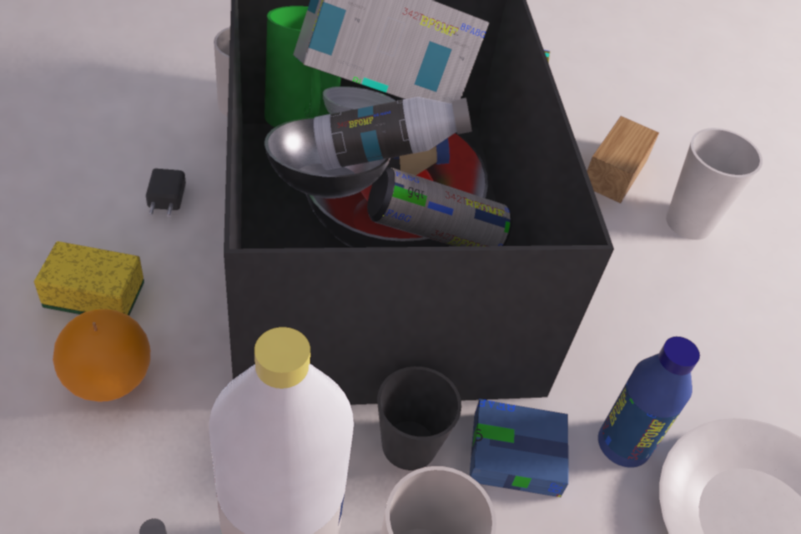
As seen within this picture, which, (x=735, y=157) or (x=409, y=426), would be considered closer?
(x=409, y=426)

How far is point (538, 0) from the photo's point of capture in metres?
1.30

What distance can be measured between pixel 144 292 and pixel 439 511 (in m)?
0.38

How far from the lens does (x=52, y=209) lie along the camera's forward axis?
92.7 centimetres

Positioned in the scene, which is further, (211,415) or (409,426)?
(409,426)

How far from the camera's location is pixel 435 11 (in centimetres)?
79.5

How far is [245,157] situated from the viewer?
1.01m

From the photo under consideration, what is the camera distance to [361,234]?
2.778ft

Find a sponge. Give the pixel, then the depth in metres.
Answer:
(88,279), 0.822 metres

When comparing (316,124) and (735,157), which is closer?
(316,124)

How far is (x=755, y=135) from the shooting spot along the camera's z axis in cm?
114.4

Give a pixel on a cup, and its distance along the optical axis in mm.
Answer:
(416, 414), 795 mm

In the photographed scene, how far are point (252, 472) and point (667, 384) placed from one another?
37.2cm

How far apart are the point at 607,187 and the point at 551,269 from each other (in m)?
0.38

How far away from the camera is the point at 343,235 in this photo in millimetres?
865

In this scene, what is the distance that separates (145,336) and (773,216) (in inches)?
29.25

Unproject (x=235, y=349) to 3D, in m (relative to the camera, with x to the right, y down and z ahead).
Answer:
(-0.138, 0.069, 0.722)

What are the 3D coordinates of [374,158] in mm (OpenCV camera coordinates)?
(-24, -97, 774)

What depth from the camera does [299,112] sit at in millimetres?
898
